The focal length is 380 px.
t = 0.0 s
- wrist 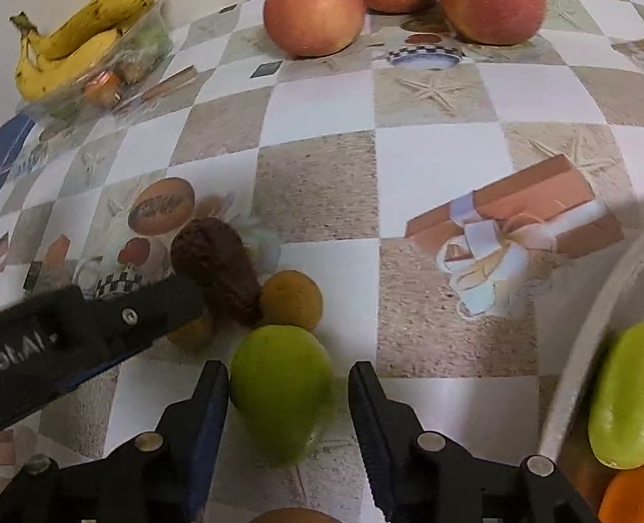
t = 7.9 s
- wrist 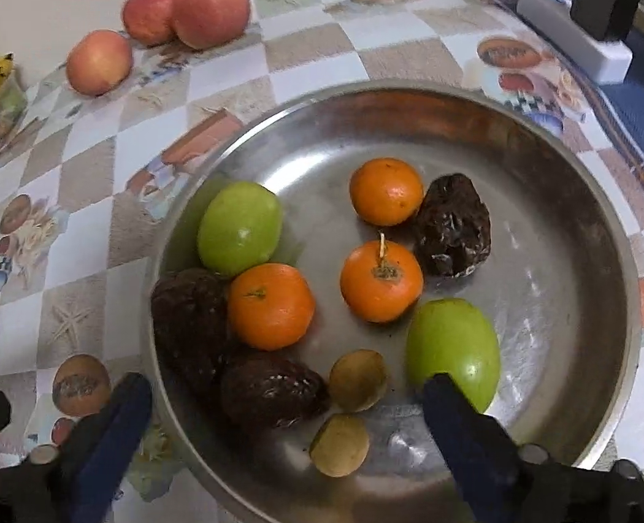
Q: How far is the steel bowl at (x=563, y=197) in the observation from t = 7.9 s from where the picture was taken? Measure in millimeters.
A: 163 mm, roughly.
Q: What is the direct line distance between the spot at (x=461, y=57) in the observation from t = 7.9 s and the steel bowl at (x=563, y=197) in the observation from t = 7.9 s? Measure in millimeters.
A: It comes to 132 mm.
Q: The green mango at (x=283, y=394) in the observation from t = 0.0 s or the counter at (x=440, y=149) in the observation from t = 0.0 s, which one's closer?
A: It's the green mango.
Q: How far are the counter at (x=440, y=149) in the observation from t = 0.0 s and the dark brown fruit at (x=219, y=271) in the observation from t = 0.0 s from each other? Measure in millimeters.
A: Close to 119 mm.
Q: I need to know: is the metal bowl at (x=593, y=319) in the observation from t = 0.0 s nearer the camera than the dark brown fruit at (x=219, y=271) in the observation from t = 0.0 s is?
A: Yes
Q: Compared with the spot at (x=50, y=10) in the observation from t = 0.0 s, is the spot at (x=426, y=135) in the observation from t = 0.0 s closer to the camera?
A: Yes
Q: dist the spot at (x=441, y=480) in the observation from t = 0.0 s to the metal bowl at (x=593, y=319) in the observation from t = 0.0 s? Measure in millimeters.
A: About 77 mm.
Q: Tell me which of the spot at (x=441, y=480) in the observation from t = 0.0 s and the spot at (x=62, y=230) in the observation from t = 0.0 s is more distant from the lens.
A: It would be the spot at (x=62, y=230) in the observation from t = 0.0 s.
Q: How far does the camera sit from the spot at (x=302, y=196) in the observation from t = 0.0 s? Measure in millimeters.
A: About 186 mm from the camera.
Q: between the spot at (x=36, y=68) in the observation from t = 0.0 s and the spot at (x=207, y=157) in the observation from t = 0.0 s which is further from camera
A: Farther: the spot at (x=36, y=68) in the observation from t = 0.0 s
